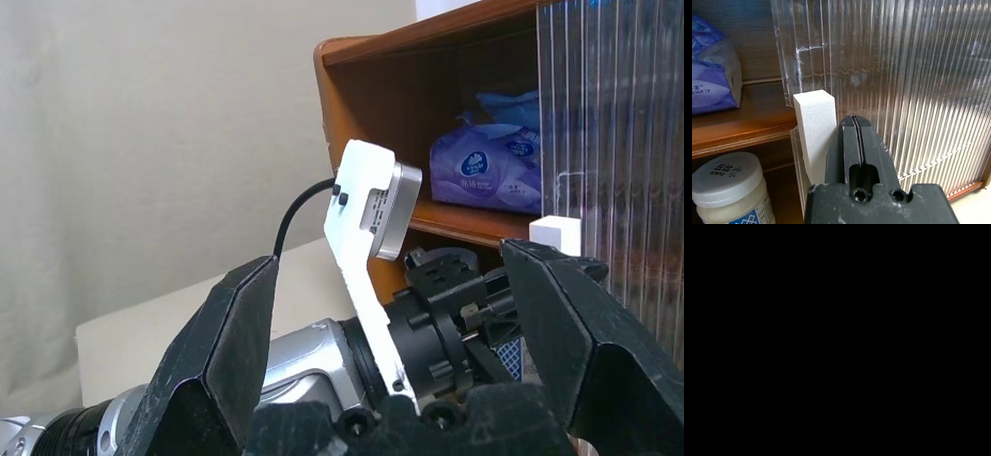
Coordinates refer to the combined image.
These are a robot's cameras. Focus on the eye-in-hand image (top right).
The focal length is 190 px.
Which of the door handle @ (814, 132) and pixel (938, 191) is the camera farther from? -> I'd go with the door handle @ (814, 132).
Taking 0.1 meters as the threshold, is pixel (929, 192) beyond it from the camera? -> No
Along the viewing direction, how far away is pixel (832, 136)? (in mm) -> Somewhere near 99 millimeters.
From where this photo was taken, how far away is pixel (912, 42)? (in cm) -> Roughly 16.3 centimeters.
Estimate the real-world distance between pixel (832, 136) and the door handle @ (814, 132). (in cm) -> I get 1.0 centimeters.
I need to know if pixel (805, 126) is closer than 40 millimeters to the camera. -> No
